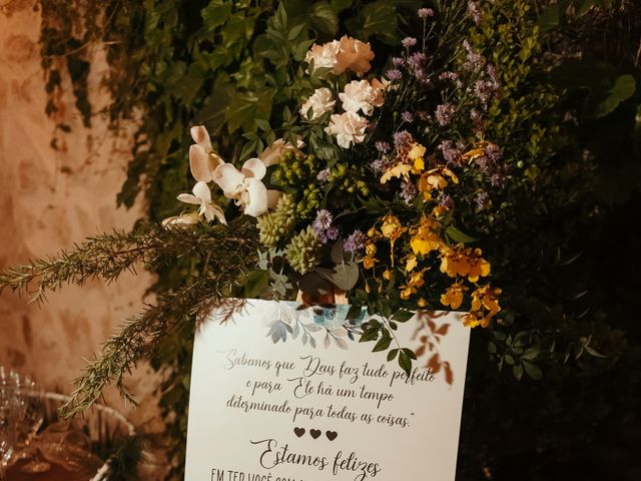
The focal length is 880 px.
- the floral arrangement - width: 1.6 feet
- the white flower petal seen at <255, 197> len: 0.2 feet
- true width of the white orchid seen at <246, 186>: 0.3 feet
